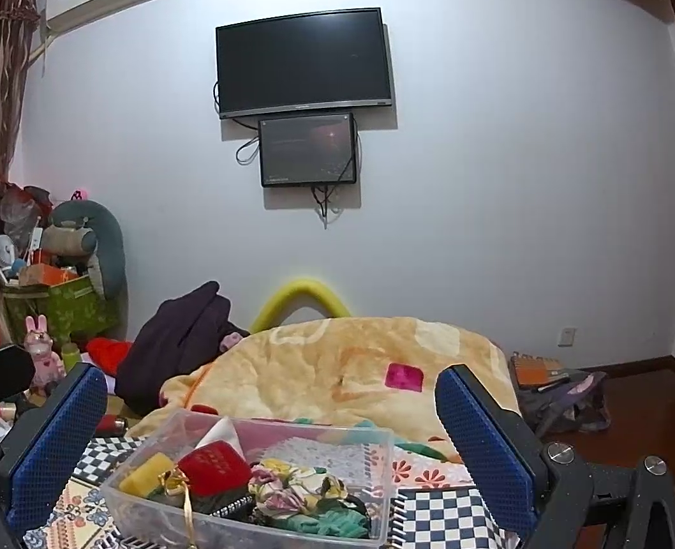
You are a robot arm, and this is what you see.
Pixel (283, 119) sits 1.51m from the camera.
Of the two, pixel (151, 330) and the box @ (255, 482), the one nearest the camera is the box @ (255, 482).
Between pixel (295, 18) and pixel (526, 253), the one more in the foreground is pixel (295, 18).
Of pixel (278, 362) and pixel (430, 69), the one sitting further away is pixel (430, 69).
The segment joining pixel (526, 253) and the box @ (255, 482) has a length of 1.62m.
